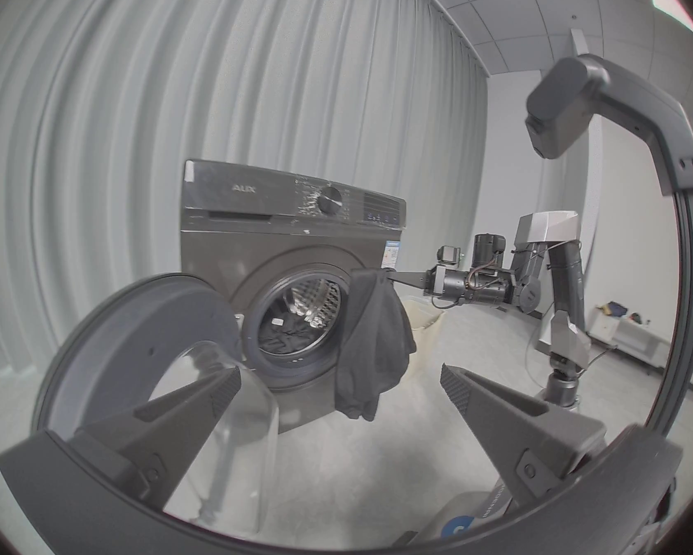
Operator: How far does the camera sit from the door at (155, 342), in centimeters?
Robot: About 14.3 cm.
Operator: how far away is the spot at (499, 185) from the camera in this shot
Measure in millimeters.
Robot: About 2074 mm.
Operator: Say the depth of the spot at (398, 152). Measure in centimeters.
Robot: About 124.6 cm.
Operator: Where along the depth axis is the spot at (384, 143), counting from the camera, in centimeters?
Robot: About 115.0 cm.
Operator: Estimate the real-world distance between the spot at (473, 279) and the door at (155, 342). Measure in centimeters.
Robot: About 44.4 cm.
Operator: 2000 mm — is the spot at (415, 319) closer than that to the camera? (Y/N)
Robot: Y.
